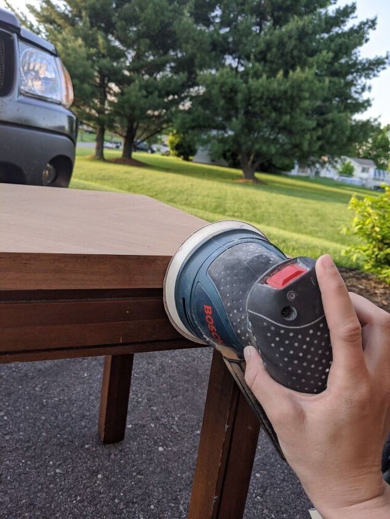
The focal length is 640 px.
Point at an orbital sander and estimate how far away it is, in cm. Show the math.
Pixel: (250, 307)
Edges: (189, 237), (324, 388)
Apparent size = sqrt((324 - 189)^2 + (388 - 237)^2) = 203 px
True size: about 16.0 cm
Distance = focal length * true size / apparent size = 640 * 16.0 / 203 = 50.4 cm
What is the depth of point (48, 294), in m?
0.533
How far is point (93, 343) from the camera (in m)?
0.558
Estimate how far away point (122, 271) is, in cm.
54.4
